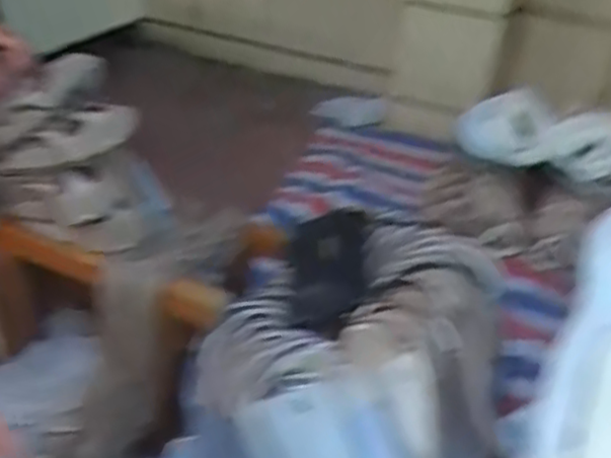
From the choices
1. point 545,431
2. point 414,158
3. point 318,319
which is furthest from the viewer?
point 414,158

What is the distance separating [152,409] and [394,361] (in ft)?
1.16

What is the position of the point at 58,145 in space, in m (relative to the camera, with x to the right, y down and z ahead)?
(-0.318, -0.107, 0.913)

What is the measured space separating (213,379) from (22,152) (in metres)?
0.36

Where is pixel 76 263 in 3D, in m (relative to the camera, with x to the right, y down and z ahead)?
(-0.307, 0.047, 0.953)

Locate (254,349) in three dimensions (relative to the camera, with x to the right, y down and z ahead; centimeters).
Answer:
(-6.2, 14.7, 86.7)

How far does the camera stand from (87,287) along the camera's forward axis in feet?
3.20

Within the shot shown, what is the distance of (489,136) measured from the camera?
5.134 ft

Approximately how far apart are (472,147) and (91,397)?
3.232 feet

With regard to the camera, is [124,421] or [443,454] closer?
[443,454]

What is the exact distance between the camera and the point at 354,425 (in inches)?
33.68

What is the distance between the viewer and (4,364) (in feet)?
3.35

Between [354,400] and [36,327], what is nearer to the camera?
[354,400]

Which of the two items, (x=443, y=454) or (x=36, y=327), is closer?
(x=443, y=454)

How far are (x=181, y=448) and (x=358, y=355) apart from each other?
0.28 meters

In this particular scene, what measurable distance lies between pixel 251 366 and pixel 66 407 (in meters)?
0.30

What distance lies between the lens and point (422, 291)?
2.780 feet

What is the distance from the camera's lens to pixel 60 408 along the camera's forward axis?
3.153 feet

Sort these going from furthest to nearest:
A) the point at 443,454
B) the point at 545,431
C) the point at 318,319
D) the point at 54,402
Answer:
1. the point at 54,402
2. the point at 318,319
3. the point at 443,454
4. the point at 545,431

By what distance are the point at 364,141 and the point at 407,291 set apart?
107.9 cm

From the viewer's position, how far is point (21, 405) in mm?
968

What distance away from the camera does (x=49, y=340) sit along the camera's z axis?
3.428ft

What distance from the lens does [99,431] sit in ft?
3.08
